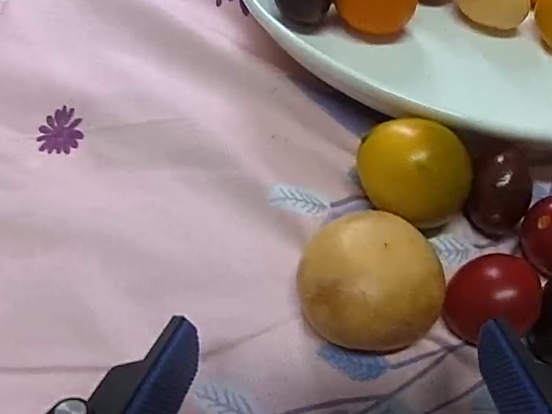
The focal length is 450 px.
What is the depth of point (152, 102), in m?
0.191
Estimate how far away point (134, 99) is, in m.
0.191
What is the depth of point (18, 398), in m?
0.113
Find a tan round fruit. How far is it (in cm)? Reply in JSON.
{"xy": [371, 284], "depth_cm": 12.4}
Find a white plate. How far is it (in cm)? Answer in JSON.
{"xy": [448, 71], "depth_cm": 21.6}
